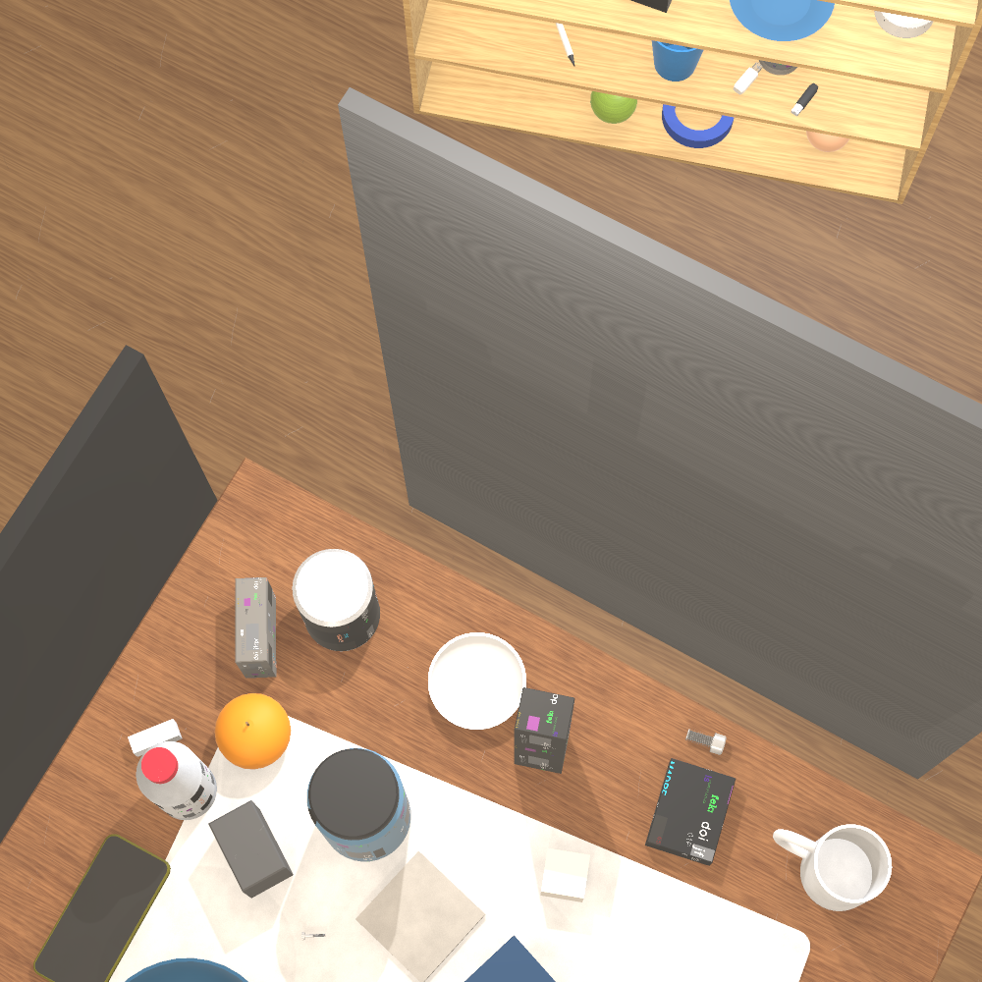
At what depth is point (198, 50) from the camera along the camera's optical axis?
302.2cm

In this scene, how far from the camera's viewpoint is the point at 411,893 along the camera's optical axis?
172.6cm

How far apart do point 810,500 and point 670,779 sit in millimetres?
343

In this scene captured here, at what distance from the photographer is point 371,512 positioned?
278.4 cm

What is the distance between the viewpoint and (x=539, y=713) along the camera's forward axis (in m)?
1.601

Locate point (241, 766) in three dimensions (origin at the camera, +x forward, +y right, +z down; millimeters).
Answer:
(1733, -232, 255)

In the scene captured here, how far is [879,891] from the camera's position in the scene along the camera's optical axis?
165.1 cm

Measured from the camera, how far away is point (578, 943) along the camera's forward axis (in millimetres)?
1718

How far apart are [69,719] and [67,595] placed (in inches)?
10.02

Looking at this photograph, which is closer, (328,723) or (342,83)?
(328,723)

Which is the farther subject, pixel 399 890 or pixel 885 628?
pixel 885 628

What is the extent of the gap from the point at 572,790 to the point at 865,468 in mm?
408

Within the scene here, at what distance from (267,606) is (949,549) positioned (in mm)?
661

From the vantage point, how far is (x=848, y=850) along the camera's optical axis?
173.9 centimetres

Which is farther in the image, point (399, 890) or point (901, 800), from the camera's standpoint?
point (901, 800)

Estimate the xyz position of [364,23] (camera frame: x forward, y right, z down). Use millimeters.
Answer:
(3034, -205, -760)

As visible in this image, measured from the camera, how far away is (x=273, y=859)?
168.0cm
